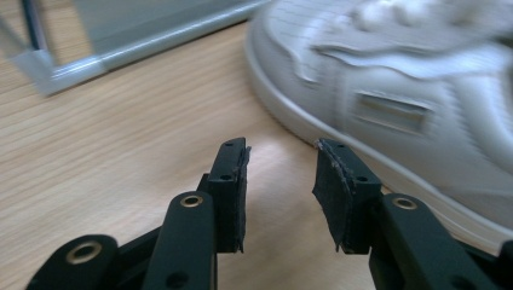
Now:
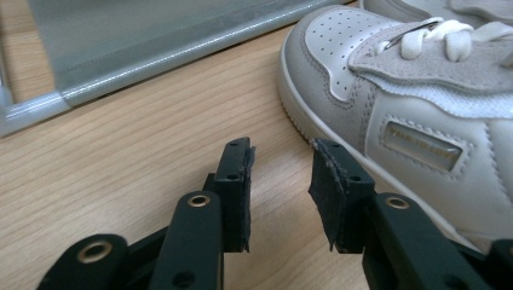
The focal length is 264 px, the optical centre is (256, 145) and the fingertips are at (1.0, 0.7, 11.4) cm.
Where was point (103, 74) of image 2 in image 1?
[135, 41]
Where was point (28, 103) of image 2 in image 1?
[71, 64]
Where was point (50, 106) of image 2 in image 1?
[90, 69]
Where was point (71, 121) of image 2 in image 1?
[108, 82]
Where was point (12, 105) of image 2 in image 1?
[57, 67]
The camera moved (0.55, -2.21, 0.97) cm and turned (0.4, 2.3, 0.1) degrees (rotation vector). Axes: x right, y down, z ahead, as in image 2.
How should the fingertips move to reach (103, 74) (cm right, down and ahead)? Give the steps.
In image 1: (135, 41)
Lens distortion: small
Without the rotation = (135, 41) rotated by (-0.4, -2.3, -0.1) degrees = (122, 41)
Disparity in y = 41 − 74 = -33 px
Pixels from centre = 41 − 145 = -104 px
Depth = (focal length × move down − pixels from centre × move ahead) ÷ disparity = (264 × (-2.21) − (-104) × 0.97) ÷ (-33) = (-583.44 − (-100.88)) ÷ (-33) = -482.56 ÷ (-33) = 14.6 cm
Right of the camera ≈ -8.6 cm
Down from the camera ≈ -4.0 cm
From the fingertips = (right, down, depth) − fingertips = (-8.6, -4.0, 14.6) − (1.0, 0.7, 11.4) = (-9.6, -4.7, 3.2) cm
Between the fingers? no
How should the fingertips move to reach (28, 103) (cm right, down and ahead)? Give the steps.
In image 1: (71, 64)
Lens distortion: small
Without the rotation = (71, 64) rotated by (-0.4, -2.3, -0.1) degrees = (55, 64)
Disparity in y = 64 − 103 = -39 px
Pixels from centre = 64 − 145 = -81 px
Depth = (focal length × move down − pixels from centre × move ahead) ÷ disparity = (264 × (-2.21) − (-81) × 0.97) ÷ (-39) = (-583.44 − (-78.57)) ÷ (-39) = -504.87 ÷ (-39) = 12.9 cm
Right of the camera ≈ -11.3 cm
Down from the camera ≈ -2.1 cm
From the fingertips = (right, down, depth) − fingertips = (-11.3, -2.1, 12.9) − (1.0, 0.7, 11.4) = (-12.3, -2.8, 1.5) cm
Between the fingers? no
